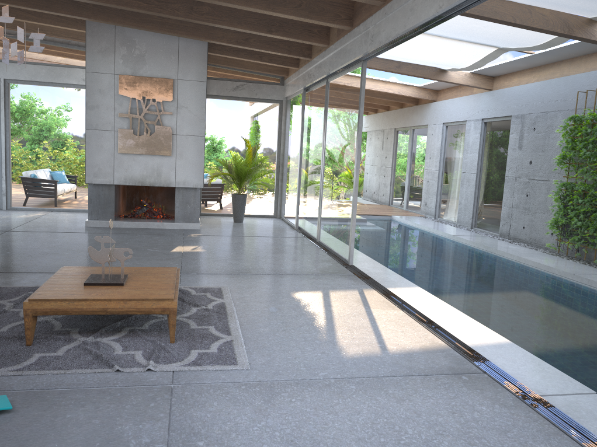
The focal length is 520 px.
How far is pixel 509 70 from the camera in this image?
1046cm

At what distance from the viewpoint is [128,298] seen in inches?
149

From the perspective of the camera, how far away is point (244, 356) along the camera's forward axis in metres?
3.69

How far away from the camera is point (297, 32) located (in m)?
7.73

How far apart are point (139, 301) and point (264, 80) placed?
8690 millimetres

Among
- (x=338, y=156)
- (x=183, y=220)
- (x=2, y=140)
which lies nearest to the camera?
(x=338, y=156)

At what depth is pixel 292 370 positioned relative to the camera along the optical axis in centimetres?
353

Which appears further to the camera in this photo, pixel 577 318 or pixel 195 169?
pixel 195 169

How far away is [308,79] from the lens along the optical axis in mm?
9272

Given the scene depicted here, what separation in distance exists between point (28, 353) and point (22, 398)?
2.18 ft

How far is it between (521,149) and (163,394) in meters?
9.03

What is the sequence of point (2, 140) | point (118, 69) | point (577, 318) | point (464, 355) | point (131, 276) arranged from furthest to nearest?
point (2, 140)
point (118, 69)
point (577, 318)
point (131, 276)
point (464, 355)

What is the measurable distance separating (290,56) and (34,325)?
6.69 m

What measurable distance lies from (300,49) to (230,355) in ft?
21.6

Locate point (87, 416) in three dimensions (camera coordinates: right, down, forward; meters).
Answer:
(-1.13, 1.04, 2.78)

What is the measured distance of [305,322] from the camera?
15.0 feet

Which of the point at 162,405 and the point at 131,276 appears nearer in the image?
the point at 162,405

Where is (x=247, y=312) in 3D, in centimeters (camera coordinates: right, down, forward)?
(-46, 82, 476)

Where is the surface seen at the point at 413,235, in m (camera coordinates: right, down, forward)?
(2.40, 0.25, 10.83)

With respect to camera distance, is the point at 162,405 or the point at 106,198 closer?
the point at 162,405

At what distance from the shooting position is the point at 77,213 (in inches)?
430

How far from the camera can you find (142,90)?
9.04 m

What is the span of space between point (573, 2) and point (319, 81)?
156 inches
